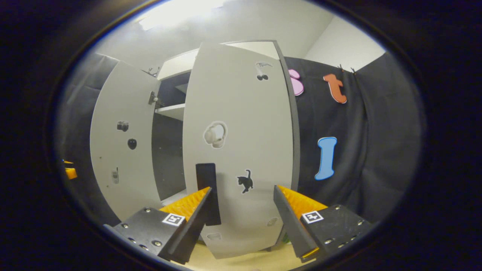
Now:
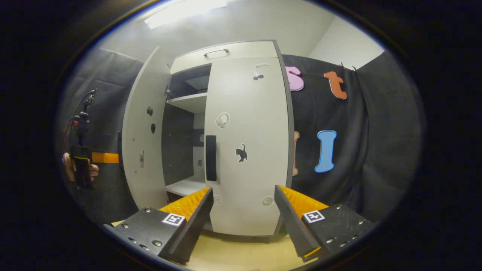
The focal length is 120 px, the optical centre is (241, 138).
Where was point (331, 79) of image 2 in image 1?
[330, 82]
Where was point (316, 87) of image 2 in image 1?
[316, 91]
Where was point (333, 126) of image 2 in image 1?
[333, 132]
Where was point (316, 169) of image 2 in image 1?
[316, 177]
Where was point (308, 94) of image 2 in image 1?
[308, 99]
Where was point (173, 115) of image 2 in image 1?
[165, 126]
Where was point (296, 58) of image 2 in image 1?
[294, 60]
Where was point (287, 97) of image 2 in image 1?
[293, 107]
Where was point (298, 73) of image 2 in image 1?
[297, 77]
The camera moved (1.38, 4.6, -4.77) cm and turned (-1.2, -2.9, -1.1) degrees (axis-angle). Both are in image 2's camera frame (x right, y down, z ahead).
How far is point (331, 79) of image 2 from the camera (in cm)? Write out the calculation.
In image 1: (330, 82)
Lens distortion: too large to triangulate
Estimated depth ≈ 60.9 cm
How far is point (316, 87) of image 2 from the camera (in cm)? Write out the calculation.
In image 1: (316, 91)
Lens distortion: too large to triangulate
Estimated depth ≈ 63.8 cm
